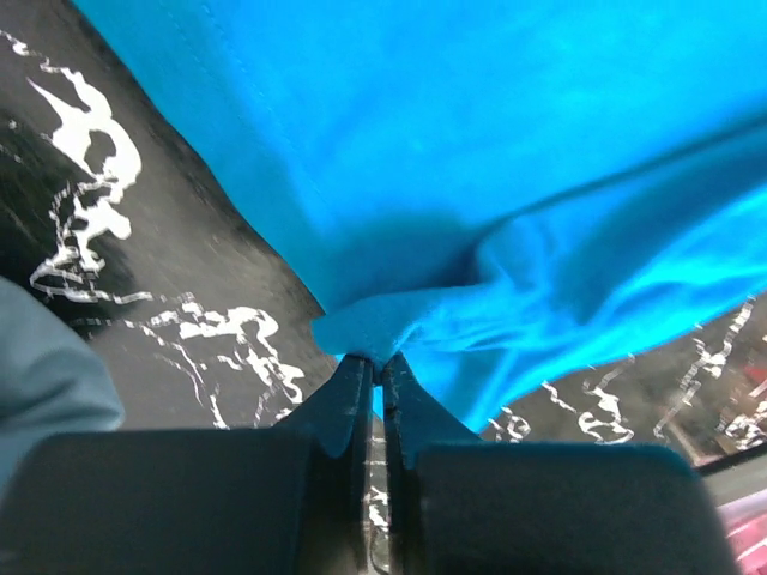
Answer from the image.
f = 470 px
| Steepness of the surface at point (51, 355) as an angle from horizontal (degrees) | 48 |
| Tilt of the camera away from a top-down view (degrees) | 45 |
